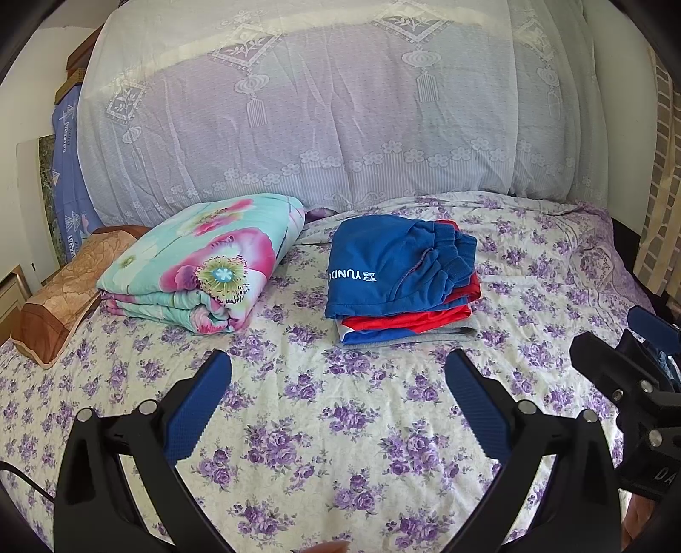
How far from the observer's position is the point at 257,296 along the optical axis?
45.1cm

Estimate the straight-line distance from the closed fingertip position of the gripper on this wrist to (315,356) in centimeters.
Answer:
26.0

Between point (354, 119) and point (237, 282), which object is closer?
point (237, 282)

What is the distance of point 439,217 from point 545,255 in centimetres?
29.0

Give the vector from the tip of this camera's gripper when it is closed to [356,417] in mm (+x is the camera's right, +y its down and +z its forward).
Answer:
(23, 134, 159)

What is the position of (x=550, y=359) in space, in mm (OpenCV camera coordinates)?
(353, 131, 314)

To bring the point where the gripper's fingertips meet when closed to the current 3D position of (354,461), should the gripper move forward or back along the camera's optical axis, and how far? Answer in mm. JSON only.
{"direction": "forward", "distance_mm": 110}

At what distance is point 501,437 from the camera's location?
59mm

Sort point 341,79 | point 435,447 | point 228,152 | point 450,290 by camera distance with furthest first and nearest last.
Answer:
point 228,152, point 341,79, point 450,290, point 435,447

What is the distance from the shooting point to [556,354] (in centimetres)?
31.9

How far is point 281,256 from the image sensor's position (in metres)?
0.575

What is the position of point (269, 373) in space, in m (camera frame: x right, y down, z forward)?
(-0.097, 0.132, 0.347)

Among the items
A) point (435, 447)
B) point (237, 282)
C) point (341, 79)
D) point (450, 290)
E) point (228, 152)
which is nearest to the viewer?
point (435, 447)

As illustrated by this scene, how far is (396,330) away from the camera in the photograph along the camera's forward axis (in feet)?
1.255

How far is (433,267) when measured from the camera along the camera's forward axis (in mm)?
359

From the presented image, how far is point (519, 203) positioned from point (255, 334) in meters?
0.716

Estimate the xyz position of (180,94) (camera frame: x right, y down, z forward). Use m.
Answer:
(-0.455, -0.538, 0.511)

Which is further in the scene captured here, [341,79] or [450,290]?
[341,79]

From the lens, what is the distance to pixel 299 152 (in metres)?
0.627

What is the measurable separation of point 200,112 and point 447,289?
0.756 metres

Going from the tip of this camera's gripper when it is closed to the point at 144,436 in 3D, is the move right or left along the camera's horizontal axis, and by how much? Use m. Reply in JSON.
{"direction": "left", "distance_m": 0.056}

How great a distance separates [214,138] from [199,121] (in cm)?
7.6

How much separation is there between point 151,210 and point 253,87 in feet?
1.793

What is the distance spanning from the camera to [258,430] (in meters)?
0.269

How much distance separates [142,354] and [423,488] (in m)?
0.462

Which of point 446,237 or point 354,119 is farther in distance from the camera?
point 354,119

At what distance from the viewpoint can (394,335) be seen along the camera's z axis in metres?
0.382
